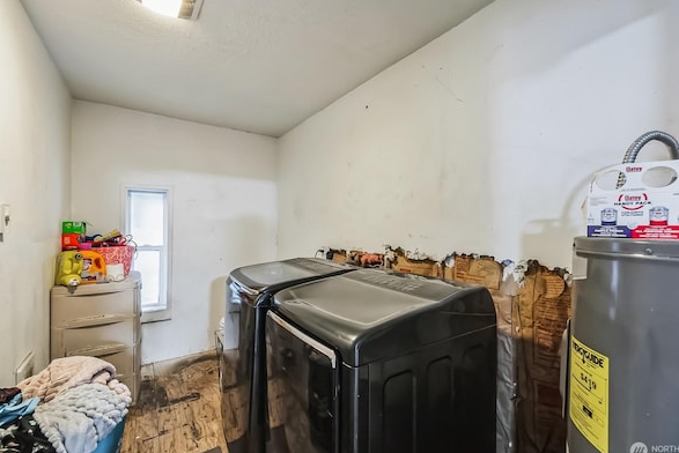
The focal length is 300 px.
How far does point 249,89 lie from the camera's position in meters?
2.35

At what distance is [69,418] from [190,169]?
2.44 meters

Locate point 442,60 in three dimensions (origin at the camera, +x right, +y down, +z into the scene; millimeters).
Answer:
(546, -877, 1592)

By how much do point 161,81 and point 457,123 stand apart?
210 centimetres

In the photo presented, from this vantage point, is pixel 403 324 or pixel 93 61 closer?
pixel 403 324

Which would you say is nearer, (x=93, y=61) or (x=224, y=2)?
(x=224, y=2)

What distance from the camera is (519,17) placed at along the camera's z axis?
1.27m

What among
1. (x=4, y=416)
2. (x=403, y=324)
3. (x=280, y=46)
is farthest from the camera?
(x=280, y=46)

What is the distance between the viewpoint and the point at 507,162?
131 cm

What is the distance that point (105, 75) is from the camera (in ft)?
7.17

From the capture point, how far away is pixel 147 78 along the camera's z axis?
2.20 m

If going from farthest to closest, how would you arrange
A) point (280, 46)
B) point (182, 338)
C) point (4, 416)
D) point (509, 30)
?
point (182, 338)
point (280, 46)
point (509, 30)
point (4, 416)

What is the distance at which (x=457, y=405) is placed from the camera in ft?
3.22

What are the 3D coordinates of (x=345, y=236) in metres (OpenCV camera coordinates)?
(0.05, 0.08, 2.39)

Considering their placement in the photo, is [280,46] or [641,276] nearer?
[641,276]

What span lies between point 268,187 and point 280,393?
8.95ft

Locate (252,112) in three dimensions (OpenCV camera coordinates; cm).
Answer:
(-80, -105, 283)

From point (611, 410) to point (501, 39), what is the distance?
1.41m

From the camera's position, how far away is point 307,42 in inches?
67.8

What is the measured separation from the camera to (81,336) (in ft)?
7.03

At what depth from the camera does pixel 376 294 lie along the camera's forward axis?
109cm

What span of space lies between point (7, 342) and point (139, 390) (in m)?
1.40

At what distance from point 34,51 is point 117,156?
1227 mm
